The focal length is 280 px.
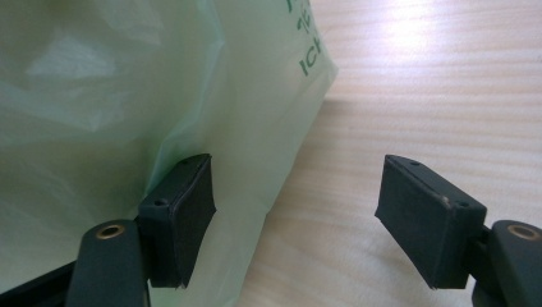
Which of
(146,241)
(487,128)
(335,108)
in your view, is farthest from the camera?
(335,108)

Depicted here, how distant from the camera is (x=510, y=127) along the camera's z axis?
0.430 ft

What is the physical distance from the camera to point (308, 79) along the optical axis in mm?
131

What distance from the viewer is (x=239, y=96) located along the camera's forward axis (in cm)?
9.3

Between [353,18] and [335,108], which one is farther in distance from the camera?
[353,18]

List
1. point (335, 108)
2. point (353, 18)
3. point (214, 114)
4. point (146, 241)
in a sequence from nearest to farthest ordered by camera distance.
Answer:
1. point (146, 241)
2. point (214, 114)
3. point (335, 108)
4. point (353, 18)

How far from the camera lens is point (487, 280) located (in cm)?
6.4

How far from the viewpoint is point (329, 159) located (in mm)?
158

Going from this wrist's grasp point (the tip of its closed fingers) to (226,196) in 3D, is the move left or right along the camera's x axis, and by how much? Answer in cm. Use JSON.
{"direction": "left", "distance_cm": 2.6}

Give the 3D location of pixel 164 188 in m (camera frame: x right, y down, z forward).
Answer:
(-0.028, 0.009, 0.073)

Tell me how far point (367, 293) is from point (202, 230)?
0.079m

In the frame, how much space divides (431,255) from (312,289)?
2.63 inches

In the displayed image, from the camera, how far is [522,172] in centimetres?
11.9

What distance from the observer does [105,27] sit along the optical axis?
0.063 meters

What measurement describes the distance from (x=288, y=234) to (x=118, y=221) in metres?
0.093

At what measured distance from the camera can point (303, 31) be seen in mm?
112

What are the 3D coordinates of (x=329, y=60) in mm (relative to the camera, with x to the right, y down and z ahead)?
(33, -52, 153)

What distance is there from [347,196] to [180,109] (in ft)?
0.317

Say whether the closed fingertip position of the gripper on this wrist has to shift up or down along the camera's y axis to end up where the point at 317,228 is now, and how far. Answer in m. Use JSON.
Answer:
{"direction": "down", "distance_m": 0.029}

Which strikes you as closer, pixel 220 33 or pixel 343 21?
pixel 220 33

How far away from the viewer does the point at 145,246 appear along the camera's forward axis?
6.6 centimetres

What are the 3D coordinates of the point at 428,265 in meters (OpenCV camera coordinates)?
(0.043, 0.030, 0.075)

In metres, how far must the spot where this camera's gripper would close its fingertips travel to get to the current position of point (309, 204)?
0.042

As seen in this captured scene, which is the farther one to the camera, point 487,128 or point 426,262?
point 487,128

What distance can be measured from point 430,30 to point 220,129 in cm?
16.6

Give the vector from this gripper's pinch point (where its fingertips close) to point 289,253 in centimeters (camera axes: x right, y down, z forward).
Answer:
(0.1, 4.1, 2.6)

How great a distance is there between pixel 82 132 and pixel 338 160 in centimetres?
12.2
